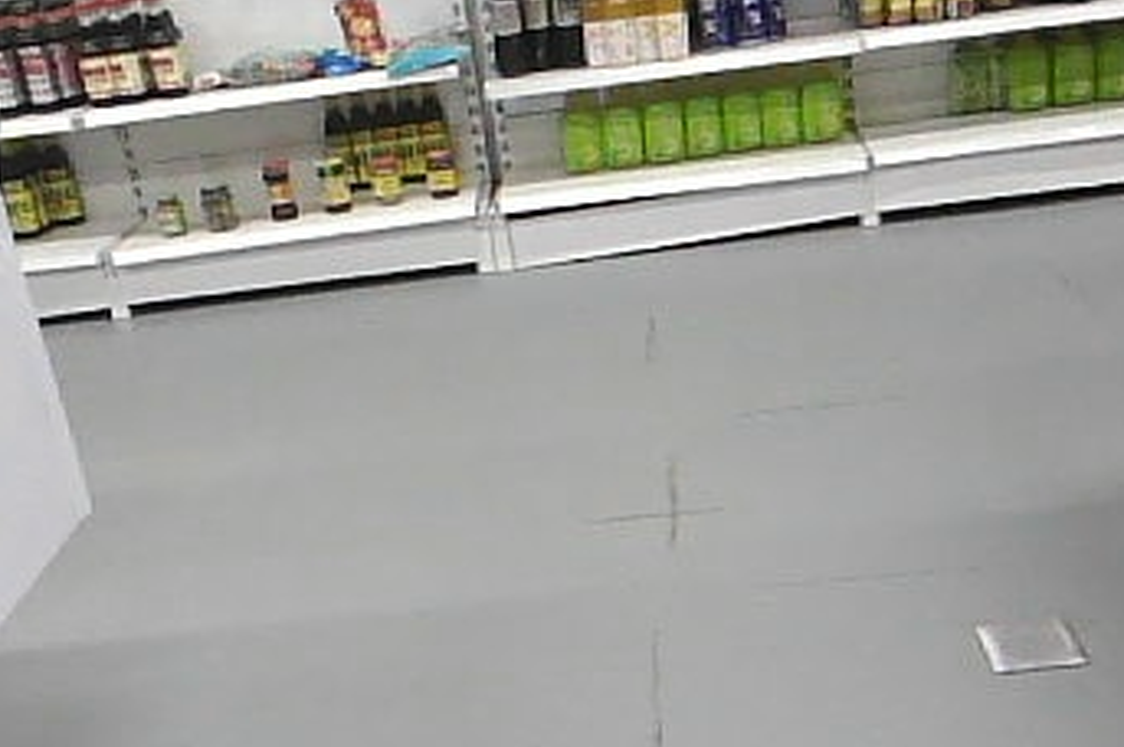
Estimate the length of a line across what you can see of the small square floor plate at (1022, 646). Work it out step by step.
Physical span ≈ 11.5 cm
Edge pixels: (985, 649), (1080, 643)
Apparent span = sqrt((1080 - 985)^2 + (649 - 643)^2) = 95 px
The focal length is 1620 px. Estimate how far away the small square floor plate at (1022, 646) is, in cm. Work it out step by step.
Depth = focal length * physical span / apparent span = 1620 * 11.5 / 95 = 196.1 cm
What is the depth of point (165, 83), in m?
3.893
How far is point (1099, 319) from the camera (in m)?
3.086
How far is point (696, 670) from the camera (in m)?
2.073
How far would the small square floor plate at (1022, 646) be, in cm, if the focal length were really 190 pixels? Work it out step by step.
Depth = focal length * physical span / apparent span = 190 * 11.5 / 95 = 23.0 cm
